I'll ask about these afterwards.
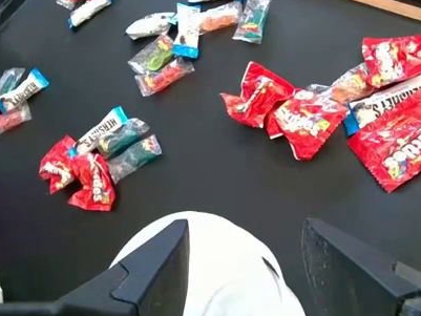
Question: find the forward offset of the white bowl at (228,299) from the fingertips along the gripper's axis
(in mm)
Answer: 167 millimeters in the pointing direction.

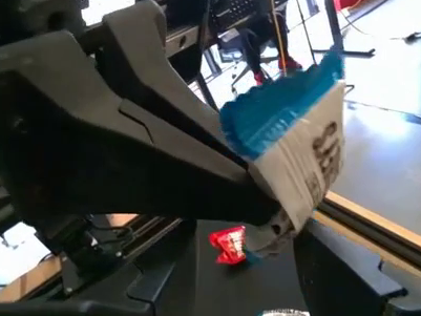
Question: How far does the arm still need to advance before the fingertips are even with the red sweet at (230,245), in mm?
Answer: Estimated 376 millimeters.

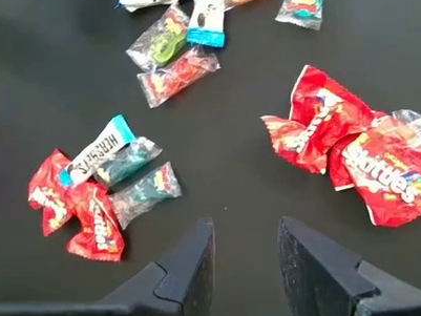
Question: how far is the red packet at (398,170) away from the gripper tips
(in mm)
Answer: I estimate 168 millimeters.

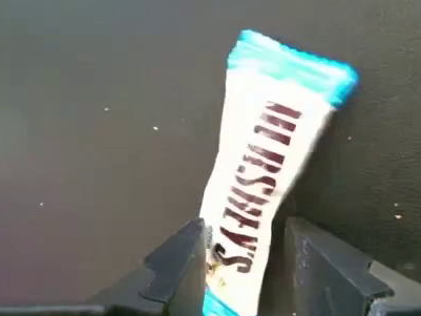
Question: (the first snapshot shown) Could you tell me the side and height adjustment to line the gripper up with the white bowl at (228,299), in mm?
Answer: Roughly 2 millimeters left and 172 millimeters down.

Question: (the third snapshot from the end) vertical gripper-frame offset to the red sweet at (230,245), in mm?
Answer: Jog 246 millimeters down.

